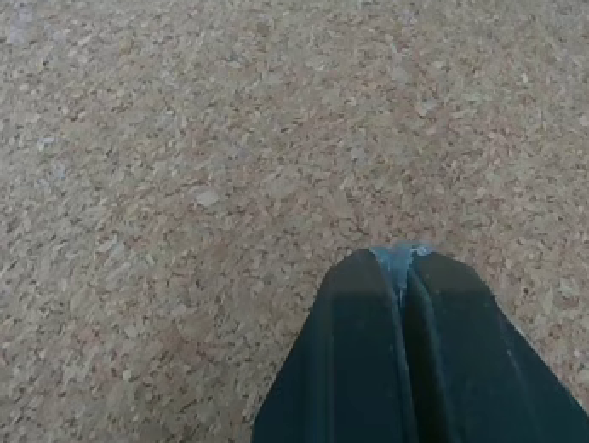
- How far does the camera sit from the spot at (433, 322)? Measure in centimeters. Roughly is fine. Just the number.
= 8
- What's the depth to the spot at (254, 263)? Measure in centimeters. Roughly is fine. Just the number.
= 11
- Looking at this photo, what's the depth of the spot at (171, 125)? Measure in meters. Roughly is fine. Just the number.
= 0.13
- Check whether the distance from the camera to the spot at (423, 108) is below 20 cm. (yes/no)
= Yes
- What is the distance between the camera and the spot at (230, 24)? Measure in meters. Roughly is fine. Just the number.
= 0.14
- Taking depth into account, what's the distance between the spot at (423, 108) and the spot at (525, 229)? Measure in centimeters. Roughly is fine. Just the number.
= 3
